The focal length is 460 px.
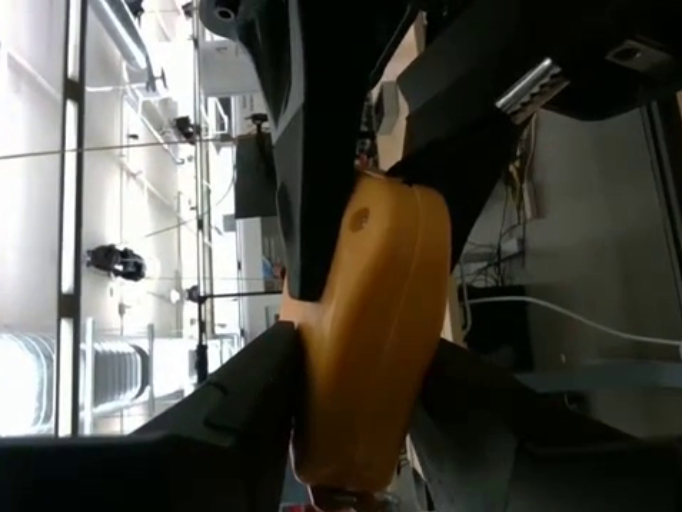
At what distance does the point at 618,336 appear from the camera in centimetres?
176.1

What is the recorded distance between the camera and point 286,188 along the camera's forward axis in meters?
0.091

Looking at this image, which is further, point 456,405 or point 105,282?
point 105,282

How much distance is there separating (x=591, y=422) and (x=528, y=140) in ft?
8.456

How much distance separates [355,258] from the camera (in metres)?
0.081

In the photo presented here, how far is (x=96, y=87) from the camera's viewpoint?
3606 millimetres

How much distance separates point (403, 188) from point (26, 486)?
6.8 centimetres

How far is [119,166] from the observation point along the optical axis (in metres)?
3.952

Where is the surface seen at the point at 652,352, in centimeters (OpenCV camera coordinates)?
(103.2, 32.1, 159.1)

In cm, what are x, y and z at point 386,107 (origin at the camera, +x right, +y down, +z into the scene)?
(14.8, -49.1, 155.3)

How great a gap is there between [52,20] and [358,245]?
410.6cm

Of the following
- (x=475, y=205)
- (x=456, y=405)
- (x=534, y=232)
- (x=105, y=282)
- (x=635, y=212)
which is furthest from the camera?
(x=105, y=282)

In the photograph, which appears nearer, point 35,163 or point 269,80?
point 269,80

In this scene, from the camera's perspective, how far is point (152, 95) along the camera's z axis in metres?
4.214

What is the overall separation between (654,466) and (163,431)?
5.0 centimetres

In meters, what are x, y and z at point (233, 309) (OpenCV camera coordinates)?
(-0.975, 0.484, 4.128)

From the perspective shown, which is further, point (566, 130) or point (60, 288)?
point (60, 288)

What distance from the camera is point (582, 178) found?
76.94 inches

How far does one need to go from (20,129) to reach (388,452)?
3514 millimetres

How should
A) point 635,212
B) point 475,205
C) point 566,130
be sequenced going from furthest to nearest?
point 566,130, point 635,212, point 475,205

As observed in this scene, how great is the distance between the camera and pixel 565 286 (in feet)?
6.980

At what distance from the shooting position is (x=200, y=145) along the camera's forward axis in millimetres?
4318

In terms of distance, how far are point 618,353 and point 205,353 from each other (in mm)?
3229
